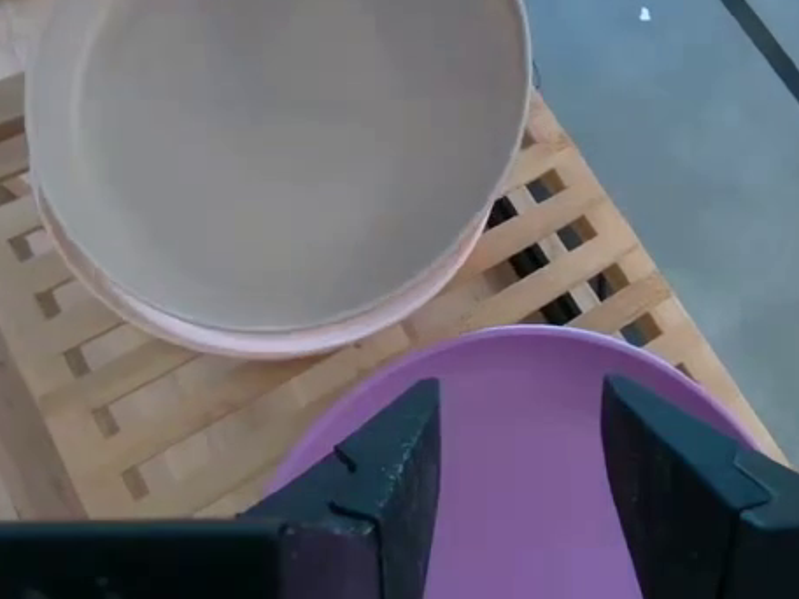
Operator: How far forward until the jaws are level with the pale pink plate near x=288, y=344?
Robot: 9.8 cm
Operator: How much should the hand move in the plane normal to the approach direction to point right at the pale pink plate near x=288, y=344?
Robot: left 7.8 cm, down 3.3 cm
